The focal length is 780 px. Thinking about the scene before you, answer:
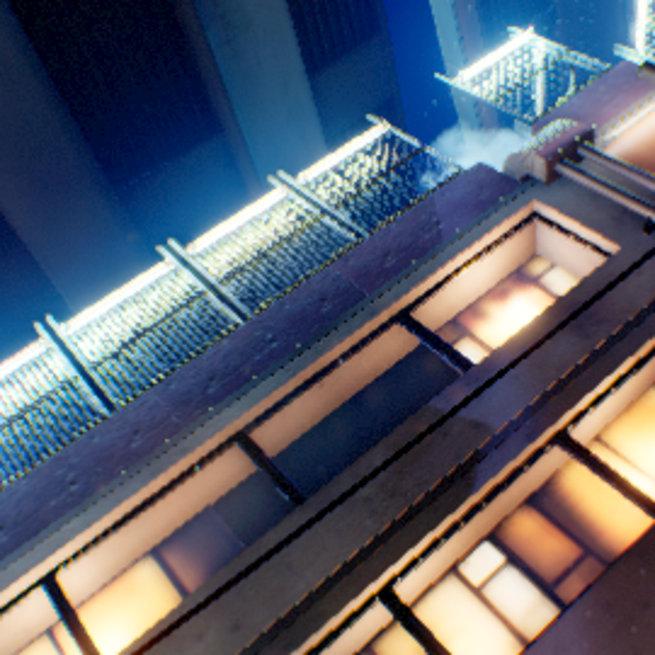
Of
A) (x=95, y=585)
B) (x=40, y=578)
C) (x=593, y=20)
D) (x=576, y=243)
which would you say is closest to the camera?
(x=40, y=578)

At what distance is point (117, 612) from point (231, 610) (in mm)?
2229

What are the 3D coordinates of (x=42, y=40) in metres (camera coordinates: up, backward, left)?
(7.13, -20.91, 7.02)

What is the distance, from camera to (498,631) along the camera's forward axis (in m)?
8.52

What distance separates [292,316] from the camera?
11.3 metres

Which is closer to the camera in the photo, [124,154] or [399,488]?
[399,488]

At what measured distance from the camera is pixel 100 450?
10.4 meters

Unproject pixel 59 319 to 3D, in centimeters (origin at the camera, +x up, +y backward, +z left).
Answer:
(16, -2512, 815)

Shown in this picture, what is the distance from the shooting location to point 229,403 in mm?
10405

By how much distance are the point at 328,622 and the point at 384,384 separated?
409 cm

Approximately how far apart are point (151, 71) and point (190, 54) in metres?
1.22

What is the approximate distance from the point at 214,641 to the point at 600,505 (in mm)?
4823

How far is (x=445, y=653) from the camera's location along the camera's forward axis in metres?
7.70

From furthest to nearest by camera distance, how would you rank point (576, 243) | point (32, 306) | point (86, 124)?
point (32, 306) > point (86, 124) > point (576, 243)

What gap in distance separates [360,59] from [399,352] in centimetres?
1774

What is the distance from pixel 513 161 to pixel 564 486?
534 centimetres

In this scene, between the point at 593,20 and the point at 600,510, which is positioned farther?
the point at 593,20

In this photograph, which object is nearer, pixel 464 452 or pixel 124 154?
pixel 464 452

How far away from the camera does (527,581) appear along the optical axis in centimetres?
883

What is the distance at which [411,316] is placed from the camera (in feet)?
35.9

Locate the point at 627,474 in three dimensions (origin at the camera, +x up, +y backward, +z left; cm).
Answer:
(-188, -942, -383)

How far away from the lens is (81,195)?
71.4 feet

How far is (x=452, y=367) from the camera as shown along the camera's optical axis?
11.2 meters
